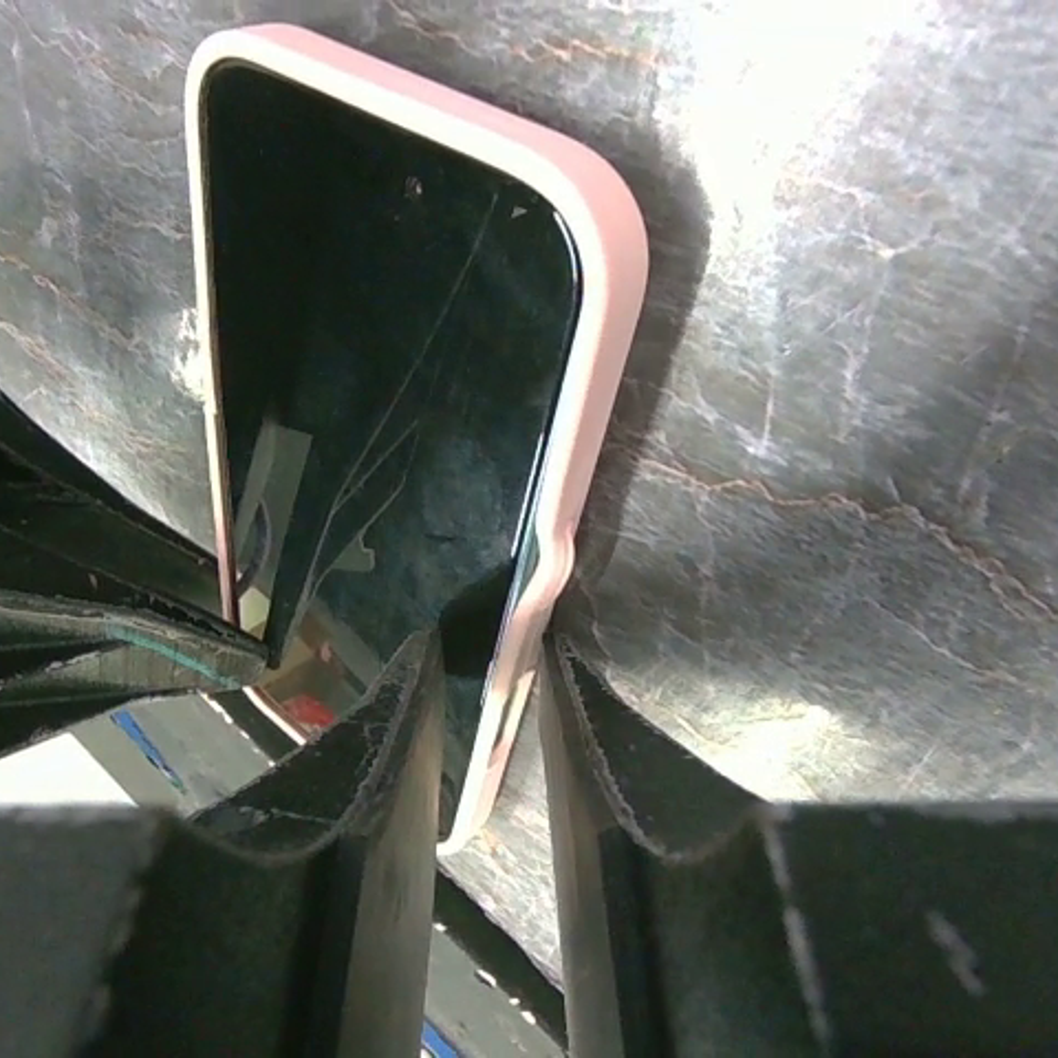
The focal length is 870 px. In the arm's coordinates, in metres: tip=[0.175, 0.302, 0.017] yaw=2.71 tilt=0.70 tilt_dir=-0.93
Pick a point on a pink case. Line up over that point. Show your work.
Pink case: pixel (602, 243)
Spot straight below the gripper: (493, 651)
Gap right in the image ≈ 0.021 m
Gap up in the image ≈ 0.072 m
Image right, in the arm's axes = (cos(yaw), sin(yaw)) = (cos(2.71), sin(2.71)) = (-0.908, 0.418)
Image up, in the arm's axes = (-sin(yaw), cos(yaw)) = (-0.418, -0.908)
Move = gap right × image right + gap up × image up = 0.021 × (-0.908, 0.418) + 0.072 × (-0.418, -0.908) = (-0.049, -0.057) m
Goal = tip + move = (0.175, 0.302) + (-0.049, -0.057) = (0.126, 0.245) m
Distance to move = √((-0.049)² + (-0.057)²) = 0.075 m
Already lined up (within 0.02 m)? 0.075 ≥ 0.02, so no
